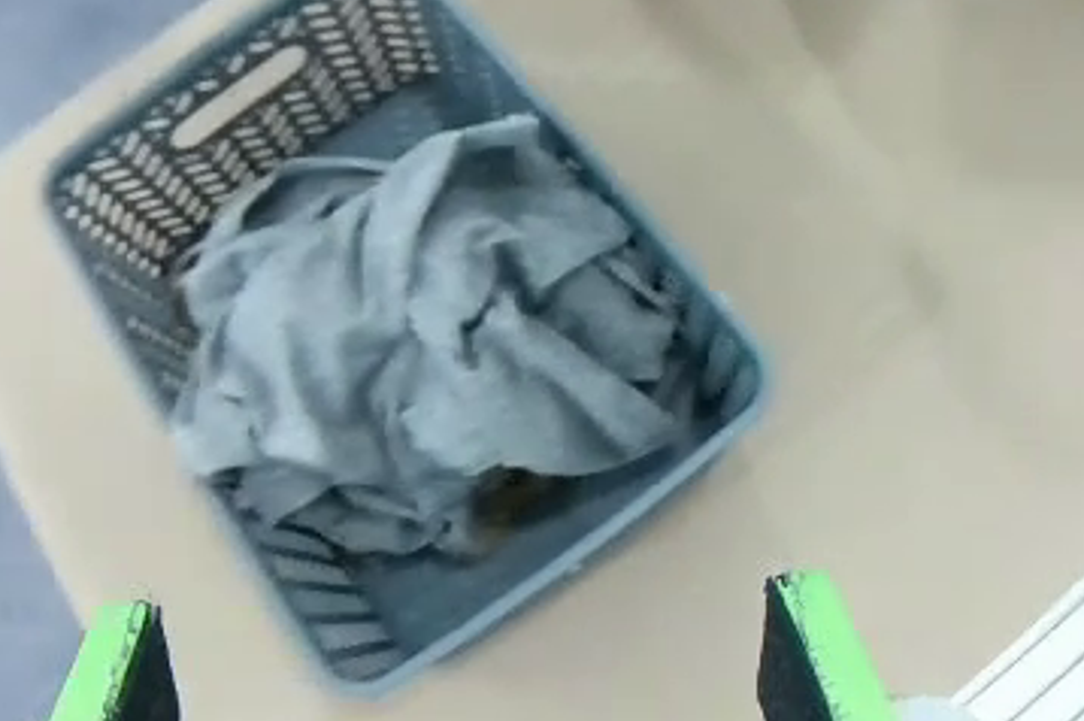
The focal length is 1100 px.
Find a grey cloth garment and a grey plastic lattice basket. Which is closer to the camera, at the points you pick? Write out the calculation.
Grey cloth garment: at (434, 319), depth: about 40.8 cm
Grey plastic lattice basket: at (361, 62), depth: about 59.7 cm
Comparison: 40.8 < 59.7
Answer: grey cloth garment
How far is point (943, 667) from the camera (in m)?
0.467
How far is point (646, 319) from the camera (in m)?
0.460
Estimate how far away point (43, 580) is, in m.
1.515
